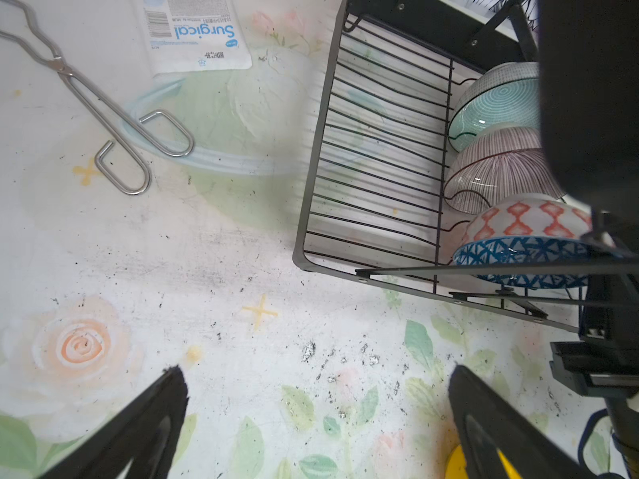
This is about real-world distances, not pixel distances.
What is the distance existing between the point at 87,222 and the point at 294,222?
17.4 cm

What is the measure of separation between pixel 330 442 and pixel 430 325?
5.91 inches

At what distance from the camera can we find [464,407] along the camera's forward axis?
0.297 feet

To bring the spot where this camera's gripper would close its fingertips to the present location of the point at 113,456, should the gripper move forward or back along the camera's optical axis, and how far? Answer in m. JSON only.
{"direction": "back", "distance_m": 0.033}

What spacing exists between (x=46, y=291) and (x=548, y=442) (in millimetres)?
305

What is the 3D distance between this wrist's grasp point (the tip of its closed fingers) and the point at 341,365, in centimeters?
18.7

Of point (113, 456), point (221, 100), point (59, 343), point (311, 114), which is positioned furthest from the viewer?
point (311, 114)

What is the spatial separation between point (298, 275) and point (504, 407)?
20.6 cm

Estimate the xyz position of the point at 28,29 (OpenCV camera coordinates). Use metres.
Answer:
(-0.252, -0.171, 0.229)

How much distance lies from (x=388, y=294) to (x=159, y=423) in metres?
0.244

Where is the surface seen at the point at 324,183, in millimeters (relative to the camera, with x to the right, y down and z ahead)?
(6, -57, 286)

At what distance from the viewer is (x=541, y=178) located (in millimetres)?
277

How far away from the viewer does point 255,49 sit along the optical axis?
284 mm

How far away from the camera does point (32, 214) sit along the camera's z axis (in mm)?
215

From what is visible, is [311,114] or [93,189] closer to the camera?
[93,189]

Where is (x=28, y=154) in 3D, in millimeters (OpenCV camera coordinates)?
(-238, -65, 219)

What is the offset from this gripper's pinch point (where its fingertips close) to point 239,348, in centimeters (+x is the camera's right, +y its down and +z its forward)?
(-7.1, 4.3, 15.0)

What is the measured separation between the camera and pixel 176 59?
0.836 ft

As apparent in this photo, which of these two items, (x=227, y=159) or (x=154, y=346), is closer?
(x=154, y=346)

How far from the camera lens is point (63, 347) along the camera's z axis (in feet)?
0.694

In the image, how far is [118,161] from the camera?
236 mm

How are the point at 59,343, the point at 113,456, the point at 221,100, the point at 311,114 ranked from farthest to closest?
the point at 311,114 → the point at 221,100 → the point at 59,343 → the point at 113,456

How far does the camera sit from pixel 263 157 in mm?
272

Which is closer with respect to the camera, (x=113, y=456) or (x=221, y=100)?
(x=113, y=456)

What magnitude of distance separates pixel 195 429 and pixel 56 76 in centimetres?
30.8

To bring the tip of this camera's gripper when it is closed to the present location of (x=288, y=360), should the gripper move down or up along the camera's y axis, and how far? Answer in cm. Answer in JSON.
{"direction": "down", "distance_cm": 5.7}

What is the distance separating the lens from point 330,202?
0.936 feet
